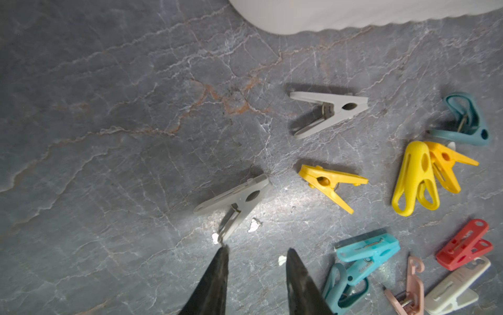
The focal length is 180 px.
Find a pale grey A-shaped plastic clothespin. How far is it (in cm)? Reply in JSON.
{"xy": [341, 107], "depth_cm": 11.9}
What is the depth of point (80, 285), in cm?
12.0
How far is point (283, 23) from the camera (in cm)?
10.6
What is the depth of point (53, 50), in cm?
9.5
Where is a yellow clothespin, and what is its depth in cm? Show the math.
Position in the image: (446, 156)
Opposite edges: (438, 181), (453, 150)
Size in the image = √((453 − 438)² + (181 − 150)²) = 34 px
Physical size ≈ 2.9 cm
Distance from the camera = focal length × physical size ÷ size in the image = 180 × 2.9 ÷ 34 = 15.4 cm
